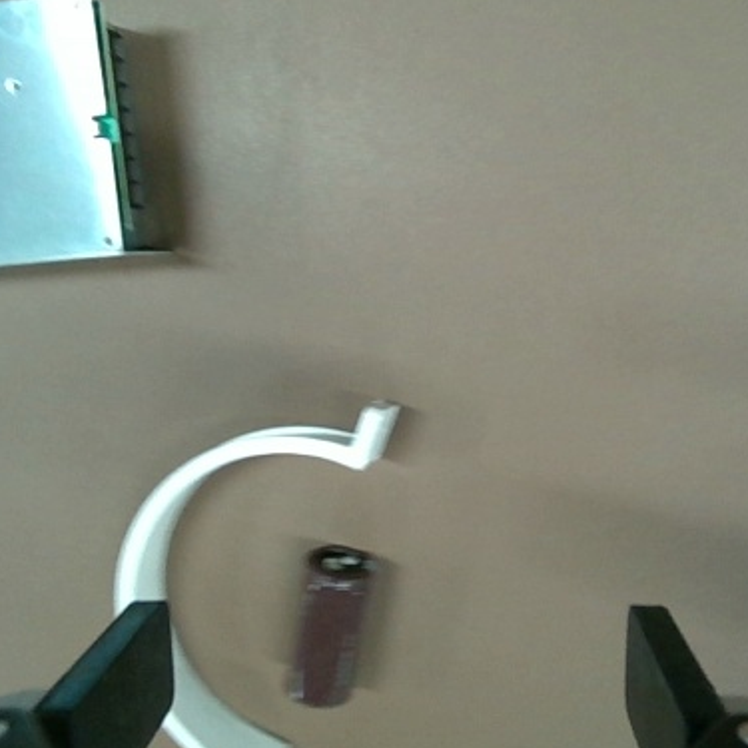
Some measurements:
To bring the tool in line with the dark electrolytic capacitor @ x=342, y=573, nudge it left.
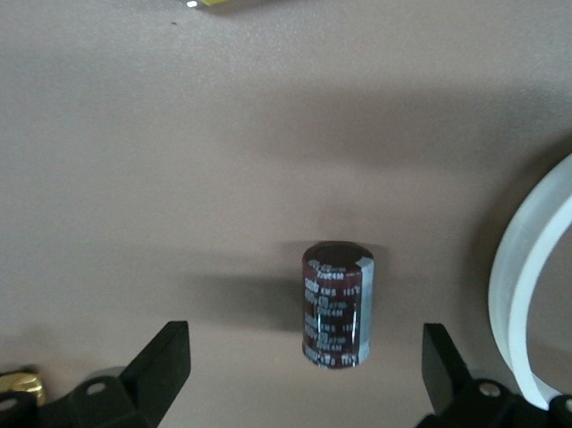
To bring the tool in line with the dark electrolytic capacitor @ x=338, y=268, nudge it right.
